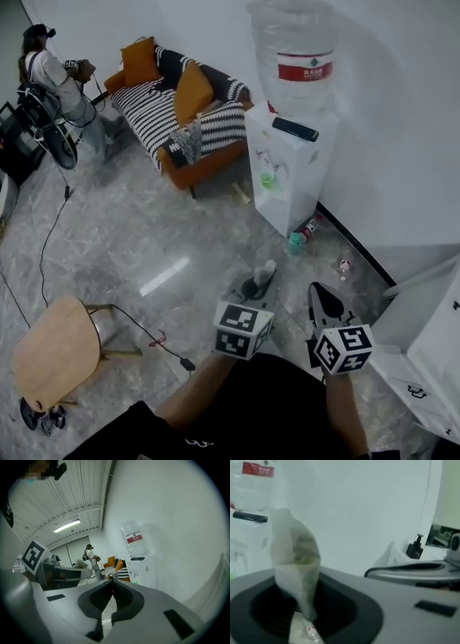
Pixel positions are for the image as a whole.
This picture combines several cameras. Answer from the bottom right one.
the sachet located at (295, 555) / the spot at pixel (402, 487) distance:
85 centimetres
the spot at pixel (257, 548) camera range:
56 centimetres
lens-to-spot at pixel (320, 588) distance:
9 centimetres
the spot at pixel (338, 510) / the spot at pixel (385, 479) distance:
34 centimetres
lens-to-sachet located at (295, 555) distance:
8 centimetres
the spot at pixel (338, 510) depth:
76 centimetres
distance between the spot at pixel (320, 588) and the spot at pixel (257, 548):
62 centimetres
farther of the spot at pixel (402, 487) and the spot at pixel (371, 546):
the spot at pixel (371, 546)
